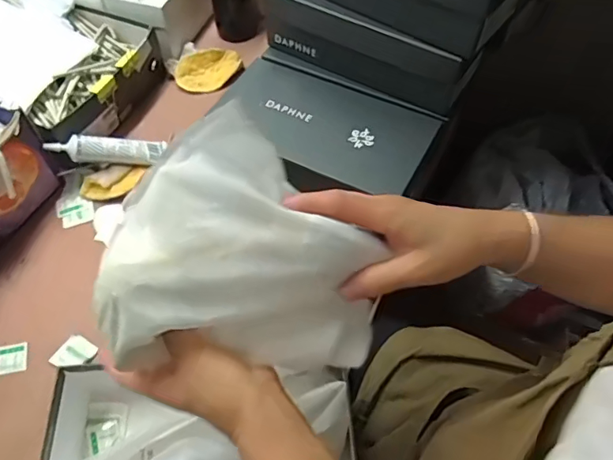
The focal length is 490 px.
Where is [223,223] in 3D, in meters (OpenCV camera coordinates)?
(-0.058, -0.005, 0.345)

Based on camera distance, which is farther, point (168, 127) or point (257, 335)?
point (168, 127)

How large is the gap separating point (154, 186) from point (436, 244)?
20.6 centimetres

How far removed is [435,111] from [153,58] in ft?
1.536

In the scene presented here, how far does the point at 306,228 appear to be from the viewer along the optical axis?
34.4 centimetres

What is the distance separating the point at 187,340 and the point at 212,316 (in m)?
0.030

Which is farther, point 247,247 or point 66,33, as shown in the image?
point 66,33

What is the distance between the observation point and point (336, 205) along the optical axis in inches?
14.07

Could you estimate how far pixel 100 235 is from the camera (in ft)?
2.252

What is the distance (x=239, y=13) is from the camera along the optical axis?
878 mm

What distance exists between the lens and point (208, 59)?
84.5 cm

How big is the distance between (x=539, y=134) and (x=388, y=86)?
0.418 m

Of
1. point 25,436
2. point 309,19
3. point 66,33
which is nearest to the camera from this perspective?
point 25,436

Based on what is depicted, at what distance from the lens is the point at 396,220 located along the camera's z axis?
355 mm

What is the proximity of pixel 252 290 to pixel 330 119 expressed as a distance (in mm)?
388

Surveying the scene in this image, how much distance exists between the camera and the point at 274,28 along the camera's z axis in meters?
0.729

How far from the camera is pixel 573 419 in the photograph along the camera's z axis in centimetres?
29.8

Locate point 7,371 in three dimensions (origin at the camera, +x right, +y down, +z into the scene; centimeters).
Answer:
(-36.1, 17.1, 58.4)

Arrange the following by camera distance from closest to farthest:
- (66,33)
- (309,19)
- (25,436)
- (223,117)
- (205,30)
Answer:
(223,117) → (25,436) → (309,19) → (66,33) → (205,30)

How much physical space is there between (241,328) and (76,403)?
12.75 inches

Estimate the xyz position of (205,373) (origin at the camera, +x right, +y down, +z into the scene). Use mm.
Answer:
(-70, 99, 338)

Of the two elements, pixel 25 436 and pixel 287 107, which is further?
pixel 287 107

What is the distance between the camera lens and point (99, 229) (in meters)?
0.689
